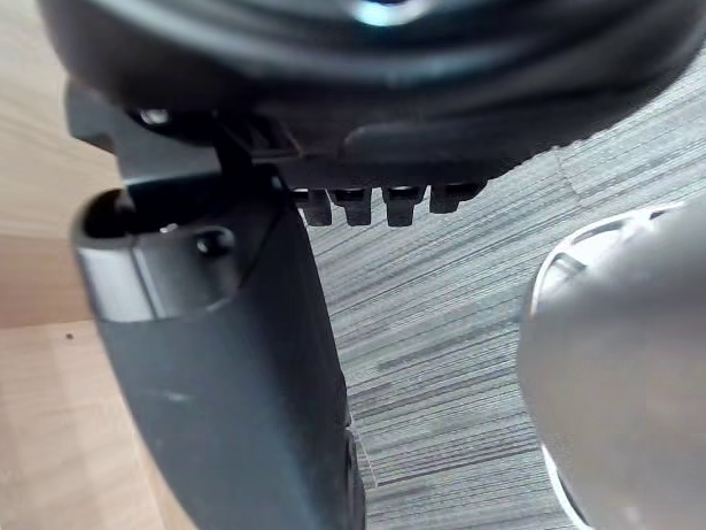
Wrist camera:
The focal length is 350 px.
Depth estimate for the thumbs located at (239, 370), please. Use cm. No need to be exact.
5 centimeters.
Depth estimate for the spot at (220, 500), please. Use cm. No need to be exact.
6 centimeters.
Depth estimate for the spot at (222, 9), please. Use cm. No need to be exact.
4 centimeters.
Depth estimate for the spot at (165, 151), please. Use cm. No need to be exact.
5 centimeters.
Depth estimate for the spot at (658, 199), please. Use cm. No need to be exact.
48 centimeters.
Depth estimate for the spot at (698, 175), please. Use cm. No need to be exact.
46 centimeters.
